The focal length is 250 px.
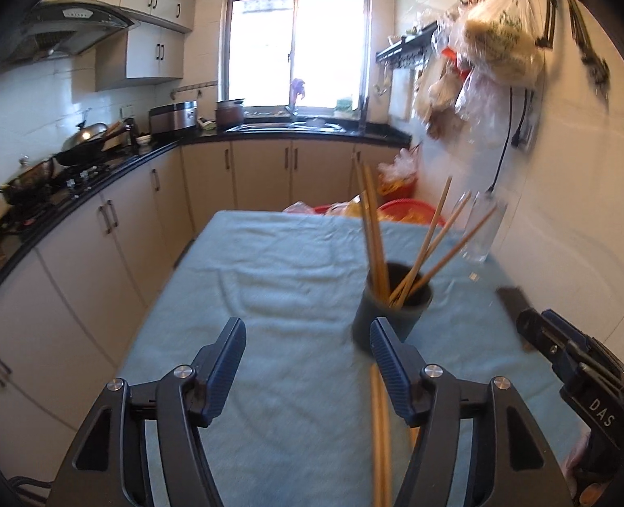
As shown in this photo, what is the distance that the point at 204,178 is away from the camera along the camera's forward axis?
1456 mm

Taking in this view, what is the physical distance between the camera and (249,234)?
0.509 meters

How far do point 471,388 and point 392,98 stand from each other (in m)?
1.878

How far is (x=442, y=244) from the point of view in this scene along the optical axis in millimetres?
534

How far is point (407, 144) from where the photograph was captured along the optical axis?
1.312 meters

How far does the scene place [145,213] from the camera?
3.470 feet

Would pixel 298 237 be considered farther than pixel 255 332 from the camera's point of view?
Yes

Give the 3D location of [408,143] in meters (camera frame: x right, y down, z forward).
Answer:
(0.580, -0.661, 1.306)

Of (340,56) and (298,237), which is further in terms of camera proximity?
(340,56)

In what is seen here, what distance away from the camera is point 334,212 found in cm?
94.9

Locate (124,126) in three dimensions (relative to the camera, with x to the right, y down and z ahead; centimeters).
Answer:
(-85.0, -58.2, 77.2)

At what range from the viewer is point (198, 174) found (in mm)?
1435

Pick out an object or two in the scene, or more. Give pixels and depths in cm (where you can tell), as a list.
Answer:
- chopsticks (380, 440): 20.0 cm
- window (296, 49)

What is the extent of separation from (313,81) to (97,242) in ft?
5.973

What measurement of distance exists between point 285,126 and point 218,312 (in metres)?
1.454

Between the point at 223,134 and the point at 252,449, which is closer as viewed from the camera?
the point at 252,449

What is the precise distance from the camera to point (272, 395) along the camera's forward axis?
0.245 m

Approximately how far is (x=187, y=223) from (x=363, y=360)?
1624 millimetres
